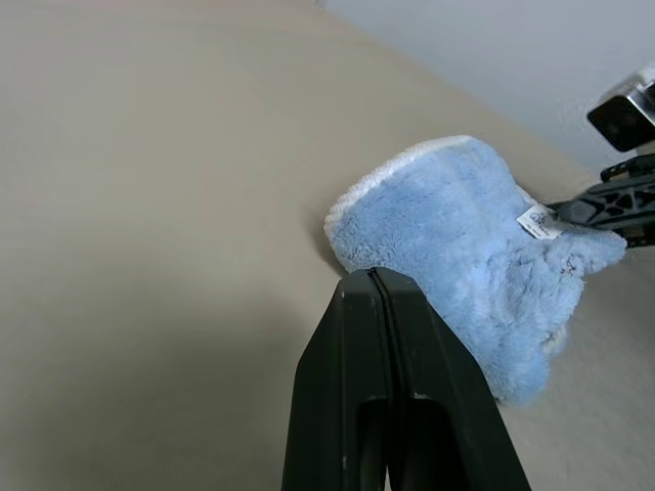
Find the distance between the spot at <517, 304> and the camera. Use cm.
Looks like 16.4 cm.
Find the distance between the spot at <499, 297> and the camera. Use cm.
Looks like 16.5 cm.
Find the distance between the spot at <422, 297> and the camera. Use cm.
Looks like 7.6 cm.
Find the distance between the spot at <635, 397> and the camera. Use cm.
Looks like 20.0 cm.
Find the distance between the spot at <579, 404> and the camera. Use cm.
Looks like 18.1 cm.
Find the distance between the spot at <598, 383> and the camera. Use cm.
Looks like 19.6 cm.
